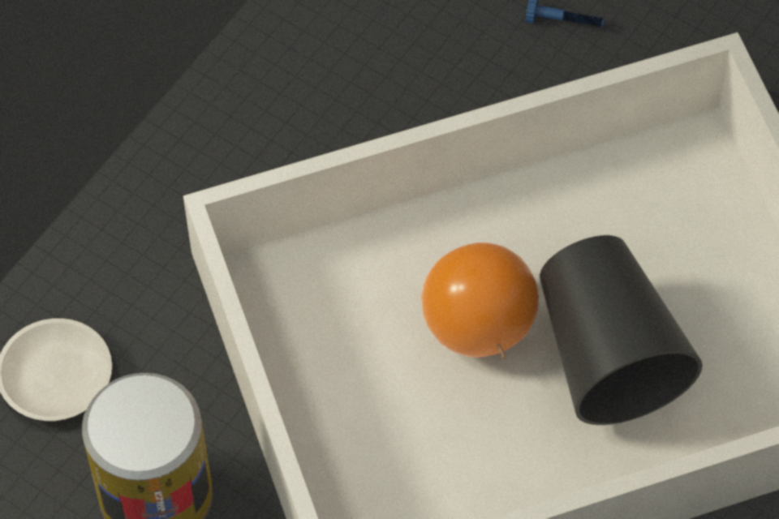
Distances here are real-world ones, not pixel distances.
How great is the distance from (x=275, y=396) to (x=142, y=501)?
0.152 m

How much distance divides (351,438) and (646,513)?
20.4cm

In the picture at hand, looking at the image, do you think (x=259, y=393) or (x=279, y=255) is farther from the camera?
(x=279, y=255)

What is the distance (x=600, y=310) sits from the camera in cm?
168.2

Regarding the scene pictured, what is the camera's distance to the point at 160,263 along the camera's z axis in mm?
1801

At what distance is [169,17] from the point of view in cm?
246.9

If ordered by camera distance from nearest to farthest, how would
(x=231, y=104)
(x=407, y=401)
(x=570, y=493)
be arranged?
1. (x=570, y=493)
2. (x=407, y=401)
3. (x=231, y=104)

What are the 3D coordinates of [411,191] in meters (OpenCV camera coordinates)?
(0.016, -0.047, 1.813)

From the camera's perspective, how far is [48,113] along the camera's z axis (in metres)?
2.352

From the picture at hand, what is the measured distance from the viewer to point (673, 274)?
70.43 inches

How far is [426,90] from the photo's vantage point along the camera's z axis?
6.137ft

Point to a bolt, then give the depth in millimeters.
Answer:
[560, 15], 1887 millimeters

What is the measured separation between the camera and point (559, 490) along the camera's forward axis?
5.604 ft

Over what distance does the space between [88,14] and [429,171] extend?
620mm

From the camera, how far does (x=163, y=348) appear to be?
176.7 cm

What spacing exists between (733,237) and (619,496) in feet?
0.842

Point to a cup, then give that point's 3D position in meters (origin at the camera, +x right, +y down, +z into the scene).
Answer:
(614, 333), at (0.144, 0.048, 1.670)

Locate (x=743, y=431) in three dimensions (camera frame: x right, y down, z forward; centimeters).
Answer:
(23.5, 11.4, 172.8)

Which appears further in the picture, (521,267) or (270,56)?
(270,56)
